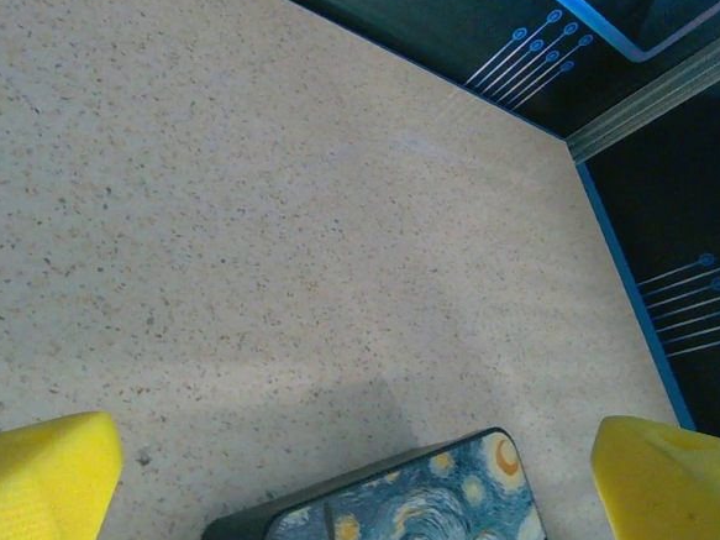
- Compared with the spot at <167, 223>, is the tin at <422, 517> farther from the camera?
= no
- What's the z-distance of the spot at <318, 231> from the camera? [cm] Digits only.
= 37.2
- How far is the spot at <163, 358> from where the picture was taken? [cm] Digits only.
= 26.3
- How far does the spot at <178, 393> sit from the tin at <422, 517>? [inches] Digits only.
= 5.6
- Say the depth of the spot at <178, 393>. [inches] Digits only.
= 10.2
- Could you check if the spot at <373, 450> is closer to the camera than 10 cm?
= no
